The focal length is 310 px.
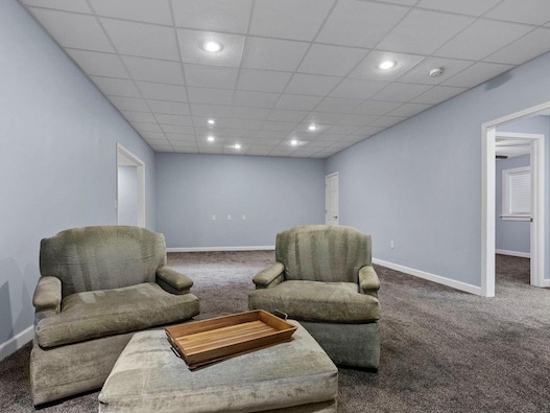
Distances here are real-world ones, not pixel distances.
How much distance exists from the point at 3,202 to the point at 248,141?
4.93 meters

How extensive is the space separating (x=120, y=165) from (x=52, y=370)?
20.9 feet

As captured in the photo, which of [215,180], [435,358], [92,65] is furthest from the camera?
[215,180]

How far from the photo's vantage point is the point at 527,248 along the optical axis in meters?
7.06

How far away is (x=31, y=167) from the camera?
246cm

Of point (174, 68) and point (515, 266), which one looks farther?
point (515, 266)

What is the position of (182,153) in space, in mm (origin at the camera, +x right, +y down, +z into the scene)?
(-2402, -1381, 7951)

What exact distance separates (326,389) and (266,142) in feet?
19.7

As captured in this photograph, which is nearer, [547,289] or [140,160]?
[547,289]

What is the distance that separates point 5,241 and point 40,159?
77cm

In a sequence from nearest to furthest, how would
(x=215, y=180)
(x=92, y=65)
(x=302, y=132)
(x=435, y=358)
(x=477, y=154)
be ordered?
(x=435, y=358), (x=92, y=65), (x=477, y=154), (x=302, y=132), (x=215, y=180)

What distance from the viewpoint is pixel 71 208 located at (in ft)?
10.2

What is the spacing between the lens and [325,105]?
4432mm

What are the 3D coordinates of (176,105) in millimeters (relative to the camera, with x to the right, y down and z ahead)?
(-1399, -1447, 4382)

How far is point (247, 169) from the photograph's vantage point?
8324 mm

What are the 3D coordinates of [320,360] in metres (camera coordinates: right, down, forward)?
(0.19, 0.62, 1.24)

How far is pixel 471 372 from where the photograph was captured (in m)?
1.98

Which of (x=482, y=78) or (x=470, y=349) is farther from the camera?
(x=482, y=78)

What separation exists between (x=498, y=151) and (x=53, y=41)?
828 centimetres

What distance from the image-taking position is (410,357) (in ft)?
7.15

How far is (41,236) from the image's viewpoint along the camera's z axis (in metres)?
2.59

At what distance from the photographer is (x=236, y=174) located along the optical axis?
27.1 feet

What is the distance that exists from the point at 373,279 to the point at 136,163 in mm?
5458
